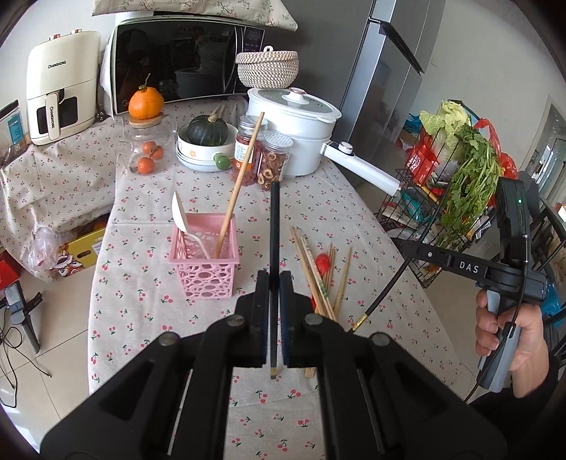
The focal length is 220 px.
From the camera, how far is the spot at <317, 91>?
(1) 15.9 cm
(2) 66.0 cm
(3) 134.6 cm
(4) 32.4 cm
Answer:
2
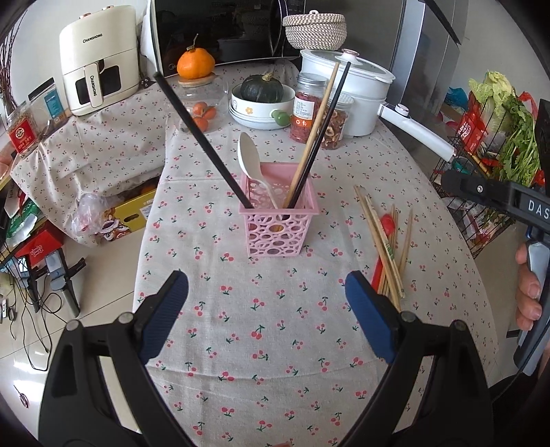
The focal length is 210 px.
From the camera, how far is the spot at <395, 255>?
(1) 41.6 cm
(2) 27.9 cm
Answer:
2
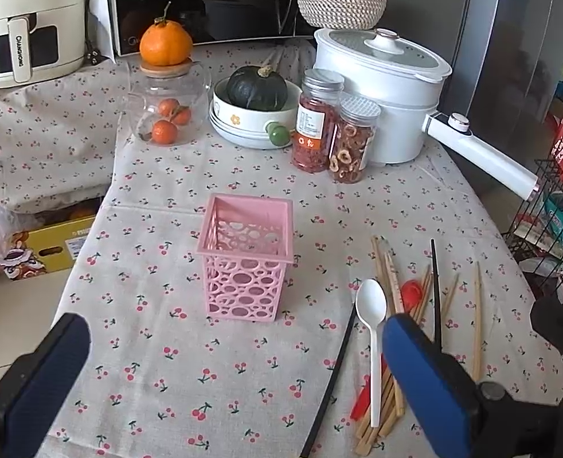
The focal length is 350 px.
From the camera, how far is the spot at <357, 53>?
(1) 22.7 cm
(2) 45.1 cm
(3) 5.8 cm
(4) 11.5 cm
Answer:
2
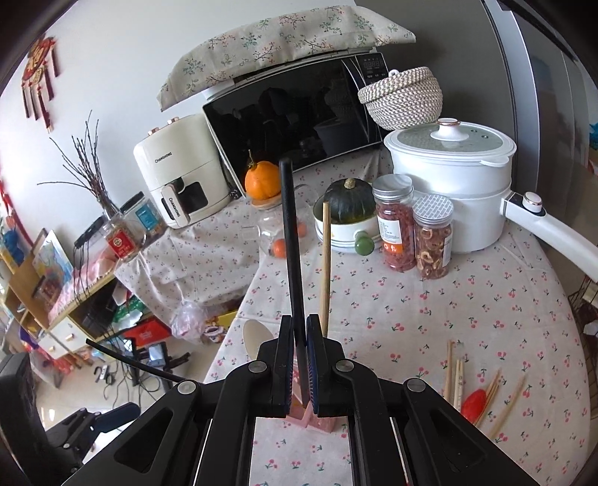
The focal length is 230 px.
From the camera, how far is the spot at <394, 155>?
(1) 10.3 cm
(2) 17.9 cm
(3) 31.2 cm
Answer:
3
